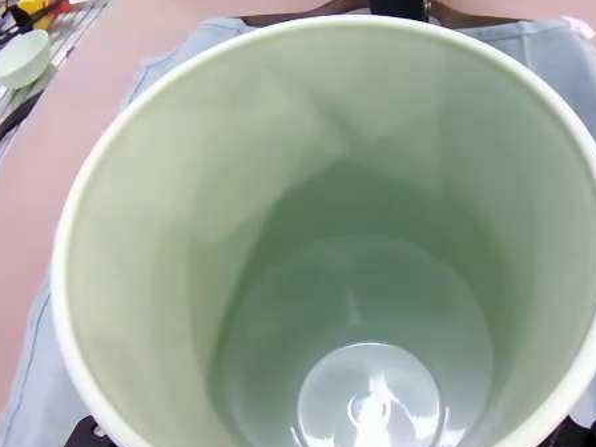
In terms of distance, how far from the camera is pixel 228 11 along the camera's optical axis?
41.2 cm

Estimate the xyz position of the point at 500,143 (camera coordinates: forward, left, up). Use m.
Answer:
(0.100, -0.045, 0.018)

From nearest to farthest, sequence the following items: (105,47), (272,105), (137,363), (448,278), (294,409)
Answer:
(137,363)
(272,105)
(448,278)
(294,409)
(105,47)

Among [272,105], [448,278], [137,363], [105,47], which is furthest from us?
[105,47]

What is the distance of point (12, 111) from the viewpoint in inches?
25.11

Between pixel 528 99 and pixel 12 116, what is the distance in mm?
704

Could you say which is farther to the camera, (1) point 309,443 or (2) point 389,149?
(1) point 309,443

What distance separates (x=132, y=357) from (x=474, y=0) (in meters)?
0.406

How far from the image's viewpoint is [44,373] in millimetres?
239

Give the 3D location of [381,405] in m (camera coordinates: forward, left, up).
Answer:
(0.165, -0.029, -0.066)

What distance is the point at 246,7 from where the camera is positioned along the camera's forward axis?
1.350ft

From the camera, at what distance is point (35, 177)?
1.077 ft

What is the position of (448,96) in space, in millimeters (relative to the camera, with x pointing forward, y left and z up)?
(104, -34, 29)

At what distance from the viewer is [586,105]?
25.6 centimetres

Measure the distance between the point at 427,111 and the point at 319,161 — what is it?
32mm

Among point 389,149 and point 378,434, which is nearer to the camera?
point 389,149

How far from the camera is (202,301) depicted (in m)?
0.129

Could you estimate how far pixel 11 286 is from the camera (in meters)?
0.276

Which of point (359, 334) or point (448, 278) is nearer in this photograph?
point (448, 278)

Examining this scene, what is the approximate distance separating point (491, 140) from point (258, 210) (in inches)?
2.54

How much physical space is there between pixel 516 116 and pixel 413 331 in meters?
0.094

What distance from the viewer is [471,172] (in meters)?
0.113

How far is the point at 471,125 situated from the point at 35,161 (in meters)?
0.341
